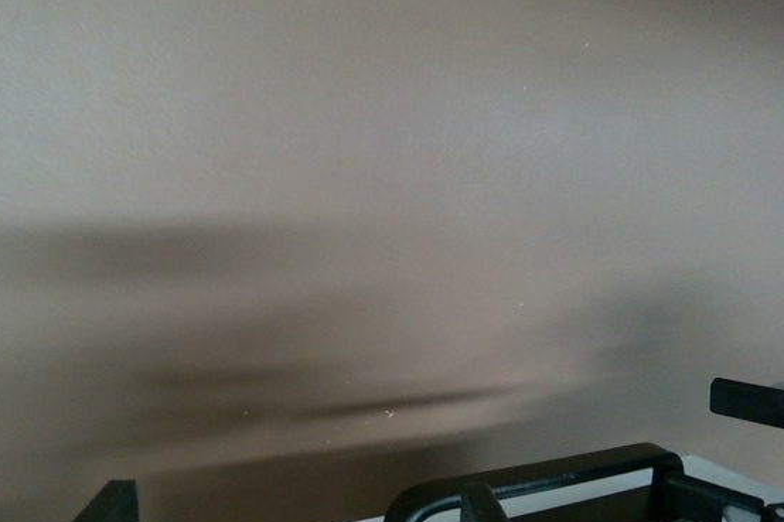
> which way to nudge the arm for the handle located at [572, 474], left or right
Right
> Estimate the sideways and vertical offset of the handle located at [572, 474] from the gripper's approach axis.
Right: 11.5 cm / down: 2.8 cm
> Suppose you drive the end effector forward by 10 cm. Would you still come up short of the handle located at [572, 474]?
No
